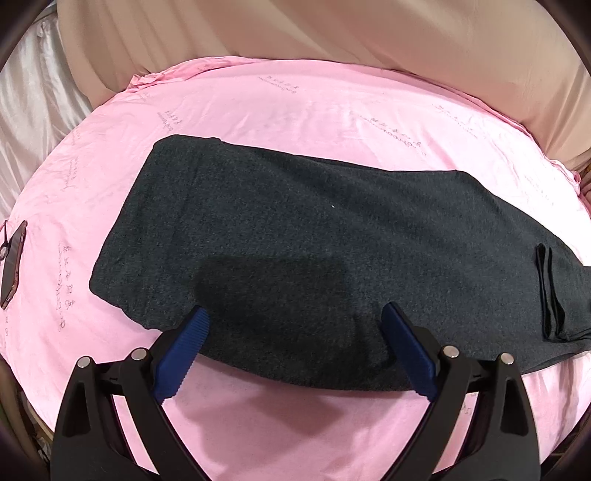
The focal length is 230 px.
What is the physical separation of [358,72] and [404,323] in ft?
1.518

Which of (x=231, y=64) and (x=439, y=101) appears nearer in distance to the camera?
(x=439, y=101)

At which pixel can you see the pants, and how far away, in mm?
(314,252), 144 mm

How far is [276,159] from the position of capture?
0.178 m

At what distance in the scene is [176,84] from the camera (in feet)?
1.248

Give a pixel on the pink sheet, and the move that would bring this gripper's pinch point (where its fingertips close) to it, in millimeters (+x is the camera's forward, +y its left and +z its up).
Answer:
[295,110], offset (145, -1, 213)

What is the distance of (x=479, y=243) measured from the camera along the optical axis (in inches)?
5.92

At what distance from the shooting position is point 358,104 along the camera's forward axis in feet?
0.971

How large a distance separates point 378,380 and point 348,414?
27 mm

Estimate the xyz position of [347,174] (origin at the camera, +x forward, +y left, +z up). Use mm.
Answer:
(176, -43, 54)

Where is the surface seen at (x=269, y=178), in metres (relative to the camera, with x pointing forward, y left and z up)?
(0.168, 0.019, 0.047)

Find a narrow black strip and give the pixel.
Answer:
(559, 318)

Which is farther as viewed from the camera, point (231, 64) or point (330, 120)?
point (231, 64)

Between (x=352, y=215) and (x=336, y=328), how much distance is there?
0.263 feet

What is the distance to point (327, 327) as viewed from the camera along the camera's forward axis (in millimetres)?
120

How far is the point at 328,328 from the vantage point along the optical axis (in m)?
0.120

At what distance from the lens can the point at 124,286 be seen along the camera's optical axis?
12.1 cm

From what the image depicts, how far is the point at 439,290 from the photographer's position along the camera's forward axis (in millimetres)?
131

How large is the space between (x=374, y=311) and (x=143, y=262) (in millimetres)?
155
